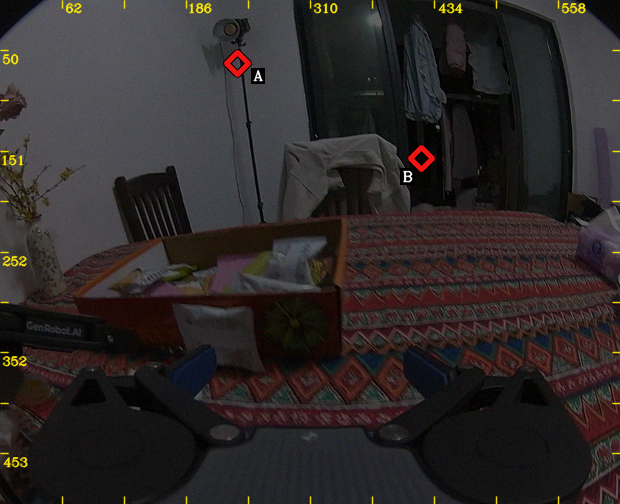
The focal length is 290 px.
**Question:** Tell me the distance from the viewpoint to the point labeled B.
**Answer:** 111.4 inches.

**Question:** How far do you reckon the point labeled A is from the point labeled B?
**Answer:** 86.5 inches.

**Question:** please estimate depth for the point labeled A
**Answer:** 57.3 inches.

